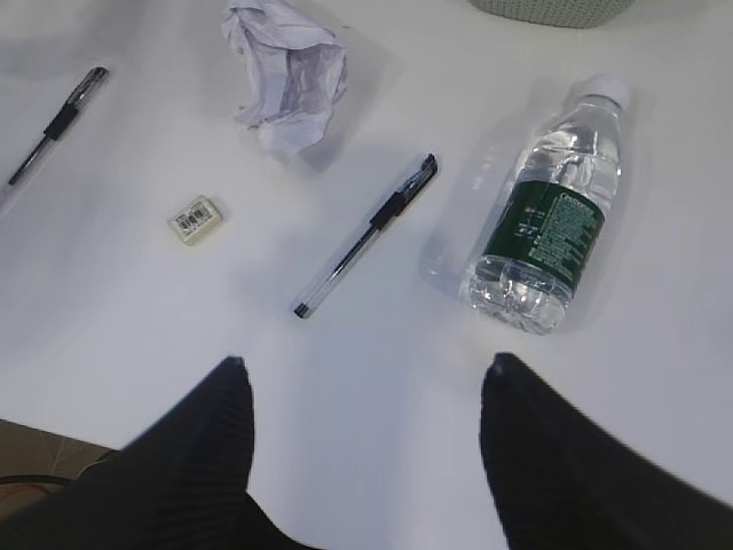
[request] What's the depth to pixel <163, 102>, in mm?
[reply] 445
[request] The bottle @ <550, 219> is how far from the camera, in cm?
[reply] 33.4
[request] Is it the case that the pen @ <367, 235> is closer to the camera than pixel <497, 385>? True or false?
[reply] false
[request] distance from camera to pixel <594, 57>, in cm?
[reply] 42.6
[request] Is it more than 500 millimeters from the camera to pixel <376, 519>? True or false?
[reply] false
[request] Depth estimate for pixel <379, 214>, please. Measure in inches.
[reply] 15.7
